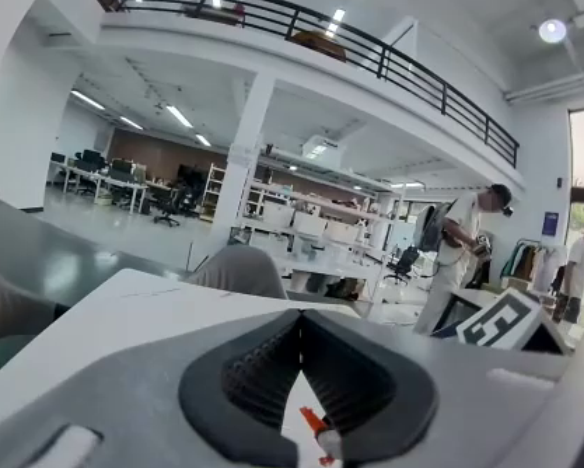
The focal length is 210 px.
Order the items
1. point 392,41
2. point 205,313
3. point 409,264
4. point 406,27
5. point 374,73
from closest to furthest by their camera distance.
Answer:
point 205,313
point 374,73
point 406,27
point 392,41
point 409,264

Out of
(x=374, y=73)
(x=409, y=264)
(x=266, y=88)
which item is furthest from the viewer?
(x=409, y=264)

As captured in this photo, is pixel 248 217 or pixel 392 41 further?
pixel 392 41

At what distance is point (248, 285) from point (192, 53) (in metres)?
2.57

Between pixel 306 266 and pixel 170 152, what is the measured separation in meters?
5.74

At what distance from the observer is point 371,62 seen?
2330 millimetres

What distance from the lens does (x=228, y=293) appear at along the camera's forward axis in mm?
602

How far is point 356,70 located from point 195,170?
212.48 inches

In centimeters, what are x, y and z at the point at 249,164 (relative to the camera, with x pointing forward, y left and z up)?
(211.3, 44.7, 72.2)

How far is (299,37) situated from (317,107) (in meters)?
1.08

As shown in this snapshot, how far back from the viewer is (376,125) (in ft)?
8.11

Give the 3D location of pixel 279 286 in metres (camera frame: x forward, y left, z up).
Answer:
(0.858, 0.052, -0.215)

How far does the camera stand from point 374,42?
2.18 meters

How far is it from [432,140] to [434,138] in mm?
75

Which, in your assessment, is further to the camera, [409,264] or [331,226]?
[409,264]

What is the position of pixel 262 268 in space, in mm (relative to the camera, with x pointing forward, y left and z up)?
(885, 124, -145)

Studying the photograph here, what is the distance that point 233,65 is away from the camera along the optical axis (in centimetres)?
187.3

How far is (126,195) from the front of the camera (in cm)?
521.5

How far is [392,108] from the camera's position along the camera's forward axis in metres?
2.25

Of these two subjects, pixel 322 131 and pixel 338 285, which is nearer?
pixel 338 285

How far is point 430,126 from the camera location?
7.840 feet

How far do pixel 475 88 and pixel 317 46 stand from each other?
3.51 meters

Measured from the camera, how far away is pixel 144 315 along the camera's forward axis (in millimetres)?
389
